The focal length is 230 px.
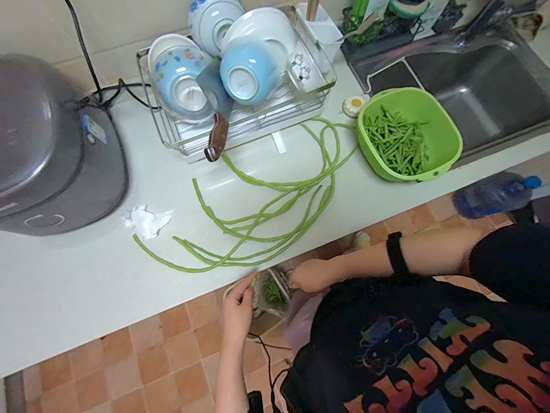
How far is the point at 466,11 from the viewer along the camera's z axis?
73.3 cm

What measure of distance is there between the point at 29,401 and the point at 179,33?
159.4cm

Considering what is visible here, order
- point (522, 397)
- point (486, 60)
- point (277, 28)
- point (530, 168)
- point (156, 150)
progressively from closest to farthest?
point (522, 397) < point (277, 28) < point (156, 150) < point (486, 60) < point (530, 168)

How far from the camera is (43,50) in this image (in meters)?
0.477

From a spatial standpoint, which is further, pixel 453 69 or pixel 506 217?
pixel 506 217

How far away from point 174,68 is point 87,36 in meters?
0.196

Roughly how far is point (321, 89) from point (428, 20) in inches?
18.40

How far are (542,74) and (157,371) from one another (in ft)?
6.144

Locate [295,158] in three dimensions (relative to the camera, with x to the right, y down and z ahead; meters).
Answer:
(0.056, -0.129, 0.629)

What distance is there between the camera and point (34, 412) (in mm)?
992

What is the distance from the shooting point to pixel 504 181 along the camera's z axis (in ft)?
3.729

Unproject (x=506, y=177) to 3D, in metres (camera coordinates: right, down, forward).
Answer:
(1.122, -0.139, 1.119)

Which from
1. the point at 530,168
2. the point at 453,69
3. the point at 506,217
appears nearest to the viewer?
the point at 453,69

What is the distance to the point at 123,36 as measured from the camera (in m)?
0.526

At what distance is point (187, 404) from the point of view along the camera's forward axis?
1080 mm

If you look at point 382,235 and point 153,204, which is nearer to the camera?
point 153,204

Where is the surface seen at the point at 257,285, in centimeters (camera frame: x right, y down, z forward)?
(-7.5, 33.1, 97.0)

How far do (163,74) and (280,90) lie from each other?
0.989 ft

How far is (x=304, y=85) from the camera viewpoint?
52.9 centimetres

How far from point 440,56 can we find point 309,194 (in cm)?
69.1

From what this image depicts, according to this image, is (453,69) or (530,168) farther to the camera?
(530,168)

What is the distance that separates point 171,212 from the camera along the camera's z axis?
573mm

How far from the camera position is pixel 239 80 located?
1.592ft
